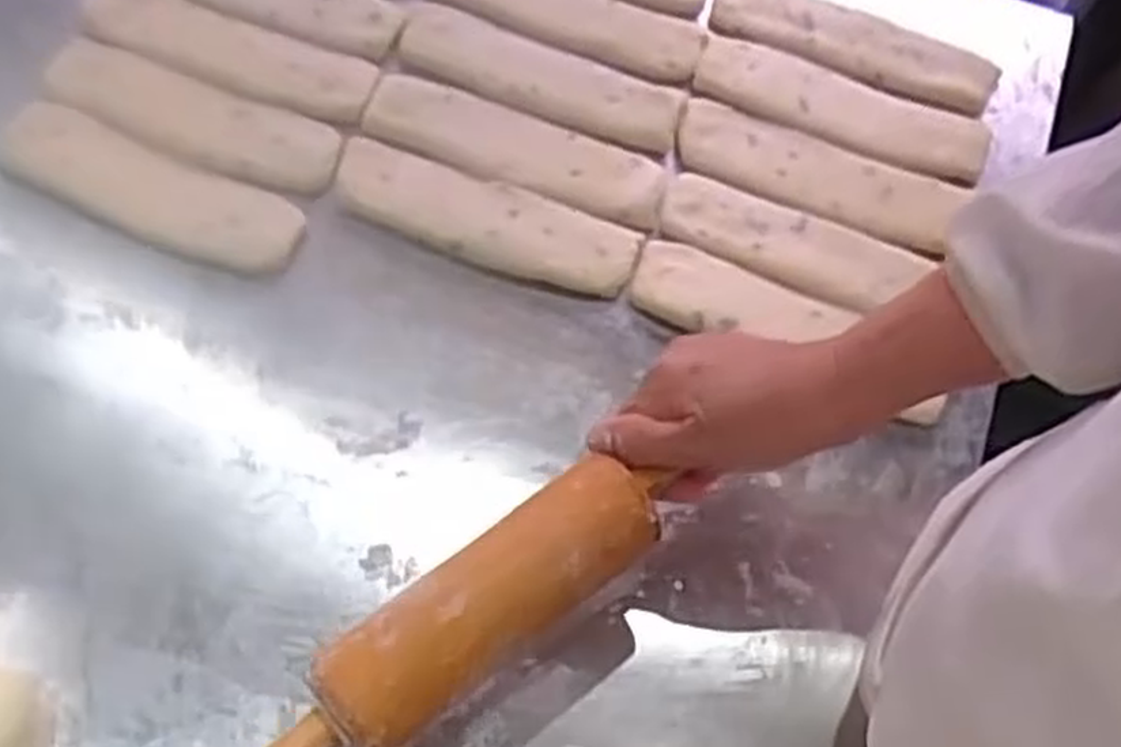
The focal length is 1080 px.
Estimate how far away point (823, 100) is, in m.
0.66
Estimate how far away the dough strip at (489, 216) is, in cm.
63.7
